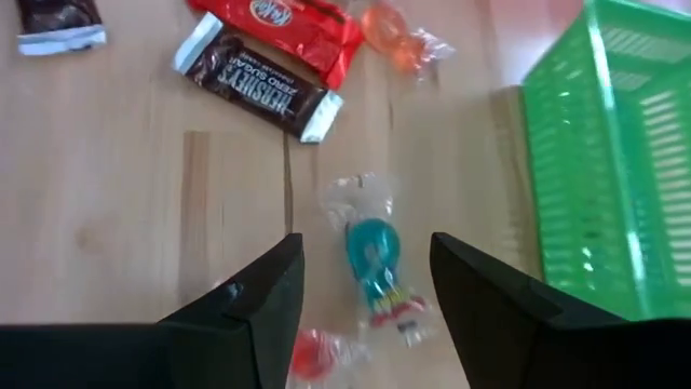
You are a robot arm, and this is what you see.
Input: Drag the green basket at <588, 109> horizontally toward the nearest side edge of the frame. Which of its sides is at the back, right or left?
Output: left
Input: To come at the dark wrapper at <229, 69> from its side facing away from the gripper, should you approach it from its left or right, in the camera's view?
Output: left
